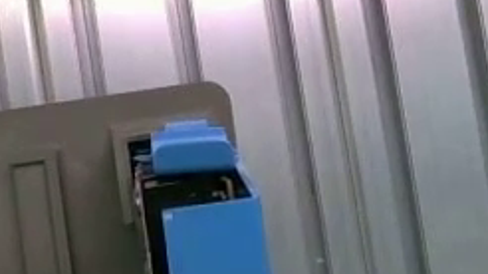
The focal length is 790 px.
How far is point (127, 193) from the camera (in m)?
0.29
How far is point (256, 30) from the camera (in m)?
0.33
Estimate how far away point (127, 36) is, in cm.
32.4
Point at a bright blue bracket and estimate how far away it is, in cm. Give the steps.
Location: (217, 247)
Opposite edges: (163, 232), (260, 218)
Apparent size = √((260 - 163)² + (232 - 218)²) = 98 px
Physical size ≈ 2.0 cm
Distance = focal length × physical size / apparent size = 790 × 2.0 / 98 = 16.1 cm
